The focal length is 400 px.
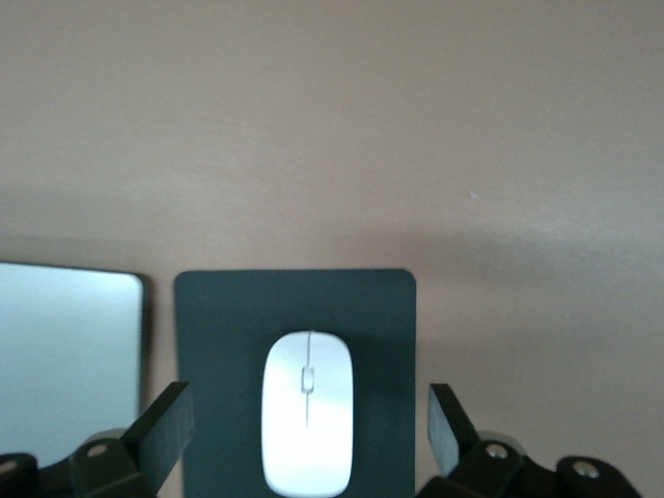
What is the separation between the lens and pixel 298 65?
26.1cm

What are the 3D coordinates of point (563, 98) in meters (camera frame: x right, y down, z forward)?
(0.149, -0.101, 0.260)

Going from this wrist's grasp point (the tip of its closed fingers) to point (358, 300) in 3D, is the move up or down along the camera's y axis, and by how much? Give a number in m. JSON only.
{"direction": "up", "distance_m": 0.031}

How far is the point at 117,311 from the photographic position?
263 mm

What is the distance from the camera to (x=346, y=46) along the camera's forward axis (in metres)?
0.260

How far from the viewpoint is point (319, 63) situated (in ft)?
0.855

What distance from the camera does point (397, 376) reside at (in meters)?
0.274

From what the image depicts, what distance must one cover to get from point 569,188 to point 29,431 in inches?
15.69

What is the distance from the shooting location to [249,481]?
282 mm

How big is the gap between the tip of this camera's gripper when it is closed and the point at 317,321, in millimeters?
110

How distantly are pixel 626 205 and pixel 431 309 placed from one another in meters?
0.146

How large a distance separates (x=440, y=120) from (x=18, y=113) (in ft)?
0.917

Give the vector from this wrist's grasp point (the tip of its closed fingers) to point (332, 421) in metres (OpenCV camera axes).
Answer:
(0.008, 0.047, 0.096)

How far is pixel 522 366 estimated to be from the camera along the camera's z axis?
0.273 m

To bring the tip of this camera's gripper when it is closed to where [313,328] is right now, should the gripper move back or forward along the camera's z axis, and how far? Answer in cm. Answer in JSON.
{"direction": "forward", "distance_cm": 10.9}

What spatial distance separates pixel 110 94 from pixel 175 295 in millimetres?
139

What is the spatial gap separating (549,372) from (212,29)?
1.054 ft

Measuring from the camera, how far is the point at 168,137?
265 mm

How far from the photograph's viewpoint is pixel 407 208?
26.6cm

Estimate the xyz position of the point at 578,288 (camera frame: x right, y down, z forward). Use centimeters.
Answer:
(16.3, 2.4, 26.8)

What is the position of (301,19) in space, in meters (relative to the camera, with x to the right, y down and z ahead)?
(-0.022, -0.152, 0.259)

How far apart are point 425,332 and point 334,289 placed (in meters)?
0.068
